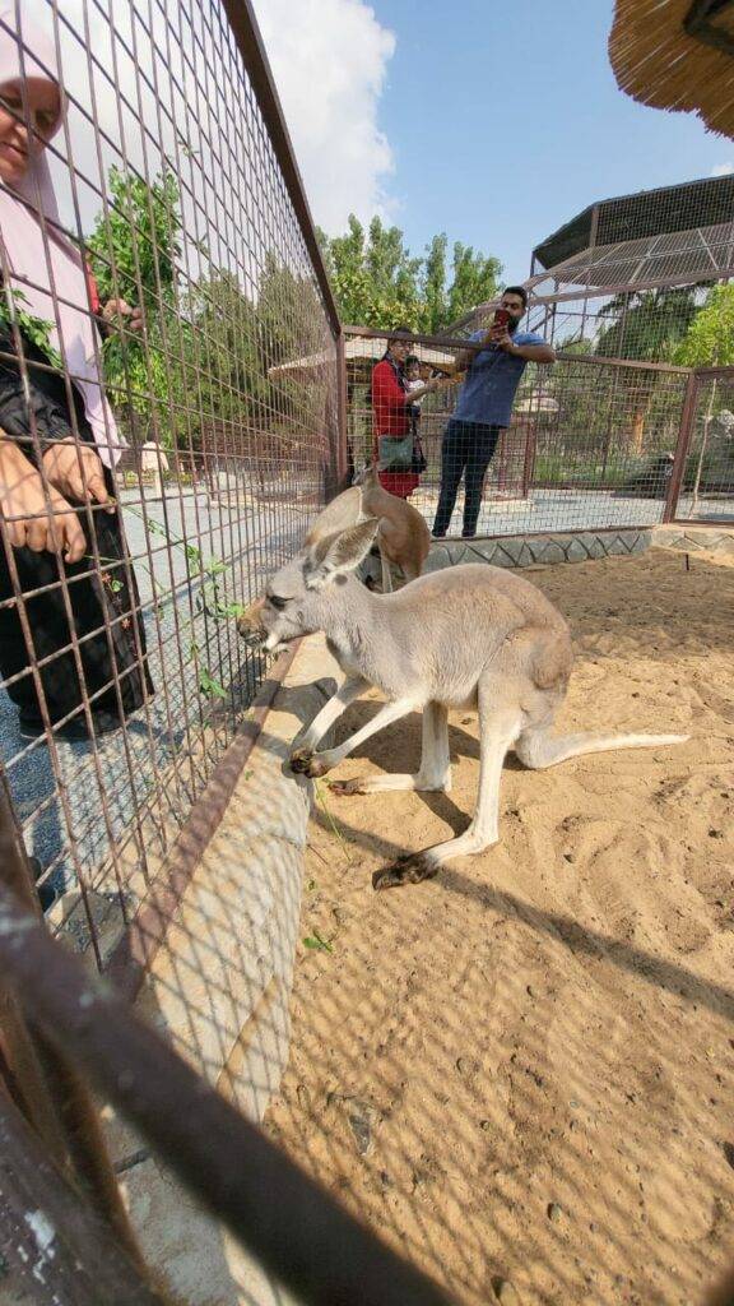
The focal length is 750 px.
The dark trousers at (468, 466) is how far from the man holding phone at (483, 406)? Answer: 1 foot.
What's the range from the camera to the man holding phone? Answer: 14 feet.
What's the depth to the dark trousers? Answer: 15 feet.
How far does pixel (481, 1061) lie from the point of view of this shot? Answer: 5 feet.
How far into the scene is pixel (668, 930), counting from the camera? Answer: 6 feet.
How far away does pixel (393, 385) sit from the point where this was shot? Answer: 14 feet.
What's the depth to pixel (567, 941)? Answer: 6 feet.
